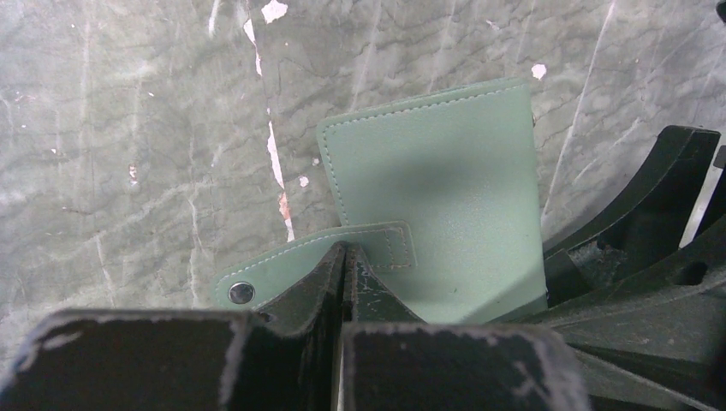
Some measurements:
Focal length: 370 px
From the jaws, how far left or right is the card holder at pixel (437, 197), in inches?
Right 1.3in.
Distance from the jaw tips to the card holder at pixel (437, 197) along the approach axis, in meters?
0.011m.
